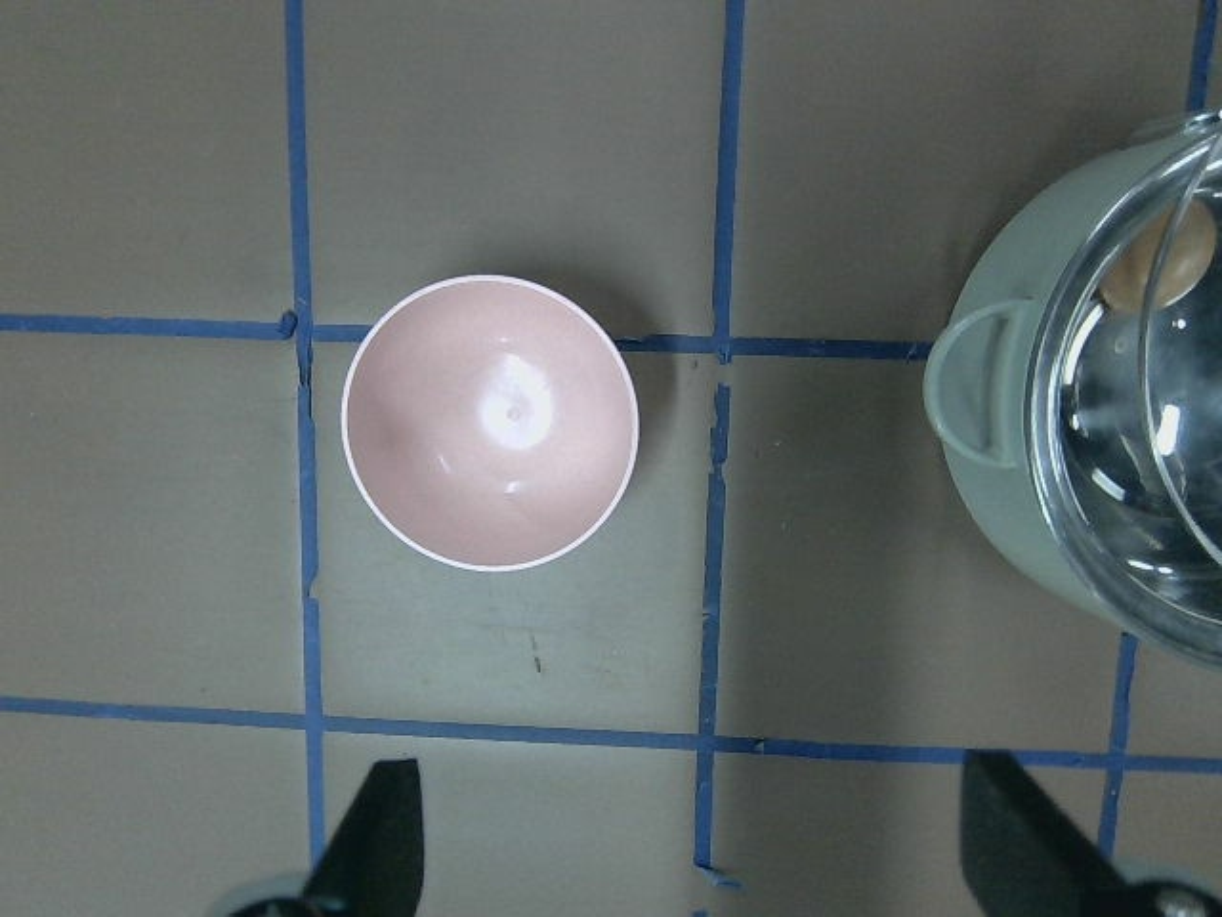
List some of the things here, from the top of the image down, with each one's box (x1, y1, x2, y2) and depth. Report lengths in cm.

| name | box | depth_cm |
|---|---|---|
| green pot with glass lid | [924, 115, 1222, 665] | 40.9 |
| pink bowl | [342, 275, 640, 571] | 51.0 |

